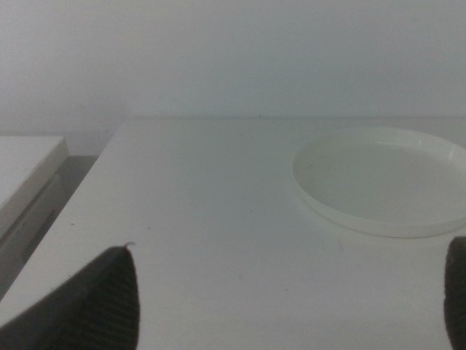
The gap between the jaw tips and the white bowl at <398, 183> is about 15.0 in.
